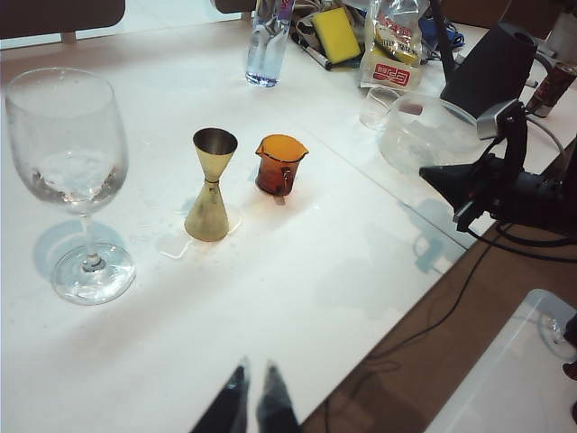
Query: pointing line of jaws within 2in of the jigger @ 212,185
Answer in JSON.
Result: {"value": false}
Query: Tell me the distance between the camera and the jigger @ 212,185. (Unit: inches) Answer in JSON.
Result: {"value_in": 17.1}
